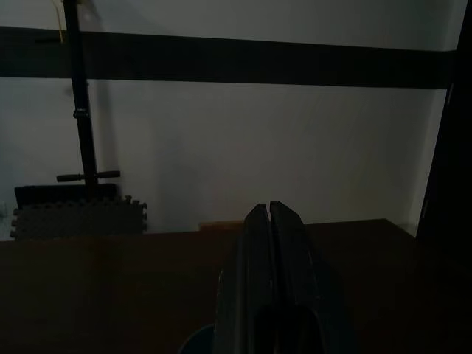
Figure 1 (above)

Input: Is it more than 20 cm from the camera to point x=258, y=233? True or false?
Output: false
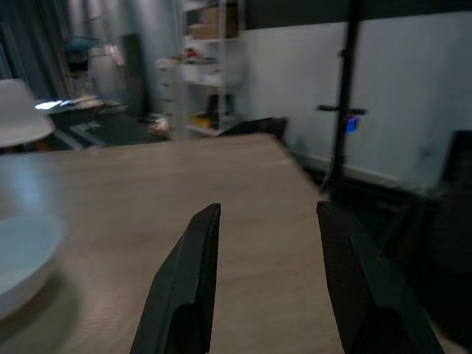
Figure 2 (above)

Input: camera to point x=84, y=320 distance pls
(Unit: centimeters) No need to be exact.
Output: approx. 27 cm
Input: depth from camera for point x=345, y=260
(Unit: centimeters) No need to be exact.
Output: approx. 8 cm
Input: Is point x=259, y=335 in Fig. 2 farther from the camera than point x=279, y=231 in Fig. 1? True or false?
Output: true
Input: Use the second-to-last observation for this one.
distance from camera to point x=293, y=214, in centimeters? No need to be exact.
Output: approx. 10 cm
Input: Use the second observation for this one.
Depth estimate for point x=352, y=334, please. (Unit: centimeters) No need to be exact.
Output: approx. 7 cm
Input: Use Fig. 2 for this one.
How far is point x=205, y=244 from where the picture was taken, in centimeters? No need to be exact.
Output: approx. 8 cm
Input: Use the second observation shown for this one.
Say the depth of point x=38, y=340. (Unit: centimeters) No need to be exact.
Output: approx. 25 cm
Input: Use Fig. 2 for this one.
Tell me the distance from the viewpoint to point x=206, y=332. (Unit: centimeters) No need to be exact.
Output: approx. 7 cm
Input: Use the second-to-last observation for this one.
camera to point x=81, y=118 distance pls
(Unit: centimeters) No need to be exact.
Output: approx. 123 cm
